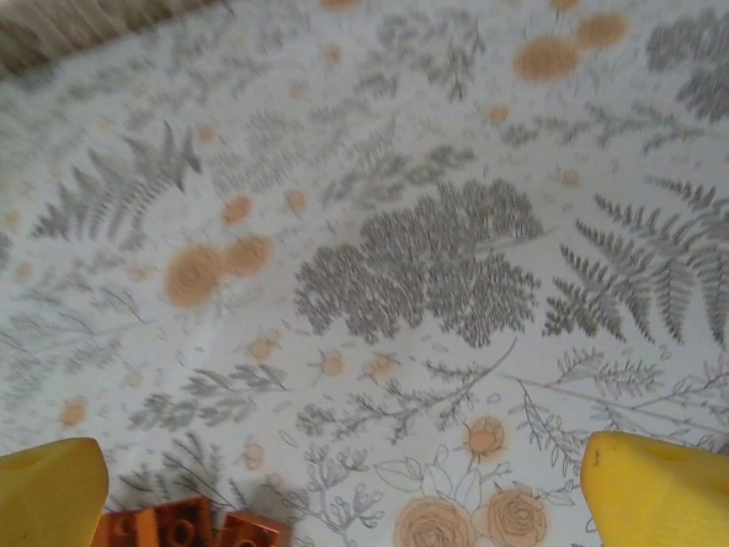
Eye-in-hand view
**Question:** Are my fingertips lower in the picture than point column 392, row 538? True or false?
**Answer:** False.

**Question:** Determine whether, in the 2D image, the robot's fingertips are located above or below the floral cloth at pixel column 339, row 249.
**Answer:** Below.

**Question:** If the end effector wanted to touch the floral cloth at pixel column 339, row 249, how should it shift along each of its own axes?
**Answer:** Right: 1 mm, down: 44 mm and forward: 220 mm.

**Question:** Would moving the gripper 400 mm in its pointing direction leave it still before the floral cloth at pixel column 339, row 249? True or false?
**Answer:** False.

